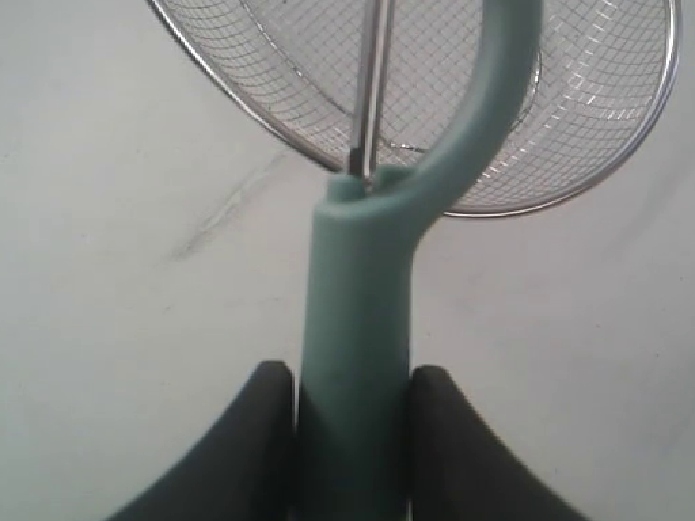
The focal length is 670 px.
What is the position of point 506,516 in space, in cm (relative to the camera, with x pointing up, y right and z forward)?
(-2.8, 1.7, 7.3)

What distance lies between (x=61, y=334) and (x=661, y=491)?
312 mm

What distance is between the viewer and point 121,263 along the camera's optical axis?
351mm

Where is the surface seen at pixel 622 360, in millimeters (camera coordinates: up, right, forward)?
(-51, 141, 345)

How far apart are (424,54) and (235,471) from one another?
0.320 metres

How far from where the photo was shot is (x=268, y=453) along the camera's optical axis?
0.088 meters

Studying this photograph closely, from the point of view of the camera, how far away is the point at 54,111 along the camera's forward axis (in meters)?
0.362

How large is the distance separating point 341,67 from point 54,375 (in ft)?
0.719

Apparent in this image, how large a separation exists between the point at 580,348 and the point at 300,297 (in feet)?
0.480

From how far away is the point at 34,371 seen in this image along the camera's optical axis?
0.344 m

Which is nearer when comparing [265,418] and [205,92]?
[265,418]

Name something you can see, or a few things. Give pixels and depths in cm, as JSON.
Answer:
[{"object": "basket", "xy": [599, 125], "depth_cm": 31.9}, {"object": "peeler", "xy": [354, 341], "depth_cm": 11.0}]

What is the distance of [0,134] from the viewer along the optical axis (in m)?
0.361

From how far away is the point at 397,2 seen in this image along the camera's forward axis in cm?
36.8

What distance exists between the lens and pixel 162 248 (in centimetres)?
35.2

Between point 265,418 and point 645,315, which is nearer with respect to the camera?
point 265,418

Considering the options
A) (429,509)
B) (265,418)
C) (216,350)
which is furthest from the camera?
(216,350)

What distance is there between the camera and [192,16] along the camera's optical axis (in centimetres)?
32.7
